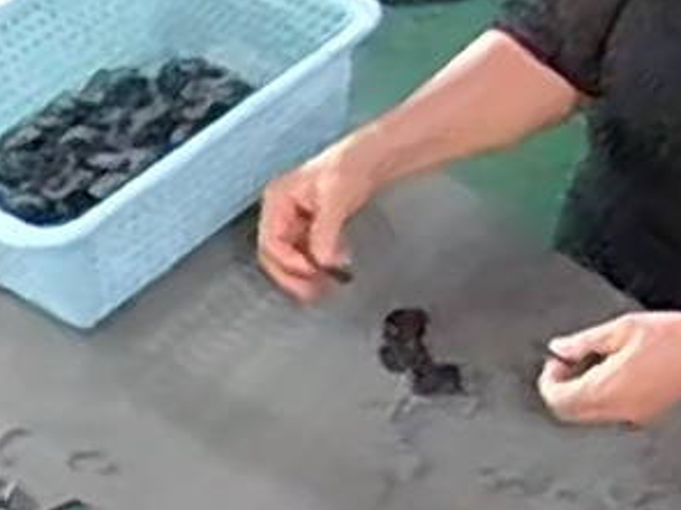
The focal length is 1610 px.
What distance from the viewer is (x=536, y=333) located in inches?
48.27

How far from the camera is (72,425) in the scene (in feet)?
3.742

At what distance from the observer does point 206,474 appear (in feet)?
3.580

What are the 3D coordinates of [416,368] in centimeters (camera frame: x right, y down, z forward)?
(5.5, 8.2, 116.8)

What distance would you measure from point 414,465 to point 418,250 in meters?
0.205

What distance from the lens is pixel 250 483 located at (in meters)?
1.087

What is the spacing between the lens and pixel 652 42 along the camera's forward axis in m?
1.289

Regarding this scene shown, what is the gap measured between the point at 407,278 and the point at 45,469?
12.10 inches

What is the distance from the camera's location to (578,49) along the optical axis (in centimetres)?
132.5

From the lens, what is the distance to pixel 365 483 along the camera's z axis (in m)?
1.073

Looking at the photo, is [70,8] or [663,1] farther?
[70,8]

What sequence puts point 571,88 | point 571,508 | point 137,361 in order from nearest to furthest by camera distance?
point 571,508
point 137,361
point 571,88

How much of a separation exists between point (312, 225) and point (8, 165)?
30.2 cm

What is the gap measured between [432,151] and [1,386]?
0.405 meters

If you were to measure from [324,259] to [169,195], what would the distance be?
130 mm

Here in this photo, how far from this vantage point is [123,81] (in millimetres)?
1430

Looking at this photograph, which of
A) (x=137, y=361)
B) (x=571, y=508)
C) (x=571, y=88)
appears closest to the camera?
(x=571, y=508)

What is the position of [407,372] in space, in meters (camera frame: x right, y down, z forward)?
(0.048, 0.085, 1.163)

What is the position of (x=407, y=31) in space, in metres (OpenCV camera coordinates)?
(0.111, -0.367, 2.675)

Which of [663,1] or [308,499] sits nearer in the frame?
[308,499]

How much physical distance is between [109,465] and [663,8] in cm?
55.0

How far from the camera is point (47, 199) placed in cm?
132.9

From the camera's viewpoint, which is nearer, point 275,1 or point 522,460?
point 522,460
